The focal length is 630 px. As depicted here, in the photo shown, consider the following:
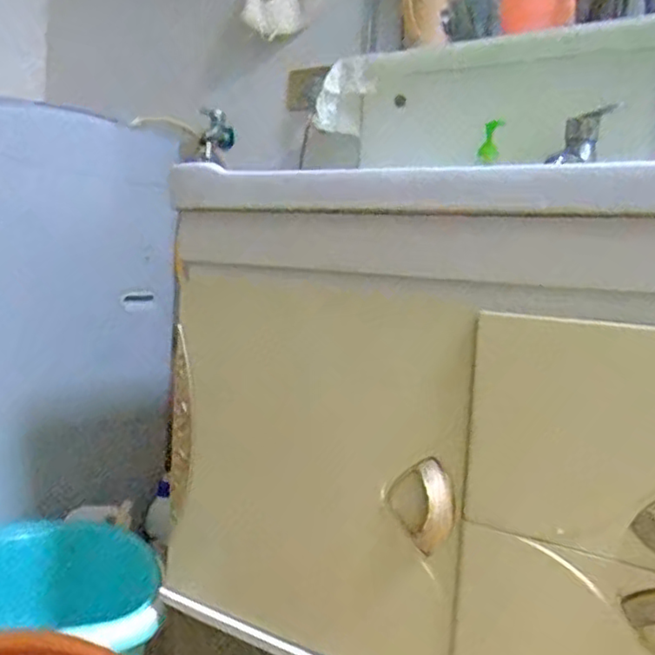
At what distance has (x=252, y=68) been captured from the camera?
1275mm

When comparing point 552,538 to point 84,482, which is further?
point 84,482

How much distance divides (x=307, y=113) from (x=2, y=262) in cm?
64.8

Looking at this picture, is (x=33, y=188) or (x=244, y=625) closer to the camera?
(x=244, y=625)

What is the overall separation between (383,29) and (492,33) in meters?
0.19

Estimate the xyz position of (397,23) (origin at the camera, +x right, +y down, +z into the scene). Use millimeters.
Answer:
(116, -505, 1046)

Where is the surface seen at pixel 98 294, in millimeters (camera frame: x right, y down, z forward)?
(-445, -63, 1239)

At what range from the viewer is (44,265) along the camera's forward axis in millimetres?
1240

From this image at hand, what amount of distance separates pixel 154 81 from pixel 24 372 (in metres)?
0.72

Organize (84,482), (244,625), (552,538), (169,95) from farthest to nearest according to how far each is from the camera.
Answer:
1. (169,95)
2. (84,482)
3. (244,625)
4. (552,538)

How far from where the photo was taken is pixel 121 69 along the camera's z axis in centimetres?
149.0

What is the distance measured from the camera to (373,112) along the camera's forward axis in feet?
3.77

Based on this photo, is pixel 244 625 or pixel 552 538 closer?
pixel 552 538

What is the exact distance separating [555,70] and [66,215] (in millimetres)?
917

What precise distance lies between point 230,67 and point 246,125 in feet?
0.43

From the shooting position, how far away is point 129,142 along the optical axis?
1.25 metres

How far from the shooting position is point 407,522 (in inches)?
24.30

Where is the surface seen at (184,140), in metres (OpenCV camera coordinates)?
(-0.292, -0.383, 1.300)

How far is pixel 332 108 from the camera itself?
3.436 feet

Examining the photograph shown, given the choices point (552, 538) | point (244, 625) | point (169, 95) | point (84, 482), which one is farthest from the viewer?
point (169, 95)

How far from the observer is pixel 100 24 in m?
1.48

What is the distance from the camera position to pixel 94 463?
119.6 cm

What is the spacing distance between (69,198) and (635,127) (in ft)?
3.33
